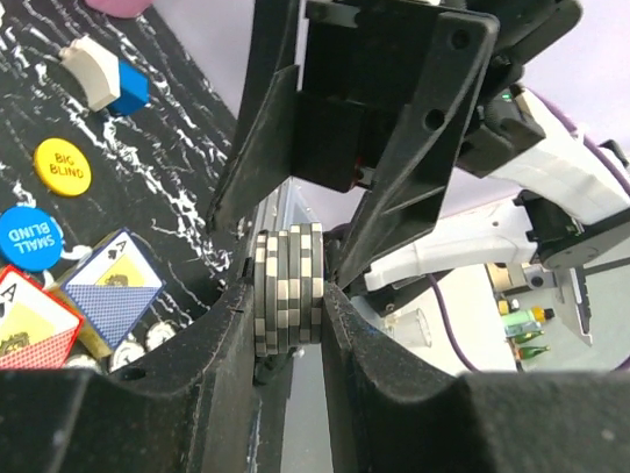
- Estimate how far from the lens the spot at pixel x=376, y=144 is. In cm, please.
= 24.4
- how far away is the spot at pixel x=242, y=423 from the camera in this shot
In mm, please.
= 109
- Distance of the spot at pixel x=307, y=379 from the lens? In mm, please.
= 648
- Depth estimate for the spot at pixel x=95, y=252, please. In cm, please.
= 35.5
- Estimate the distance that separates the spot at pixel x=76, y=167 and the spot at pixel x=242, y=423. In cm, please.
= 34.5
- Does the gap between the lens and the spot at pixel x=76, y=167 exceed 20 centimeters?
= Yep.
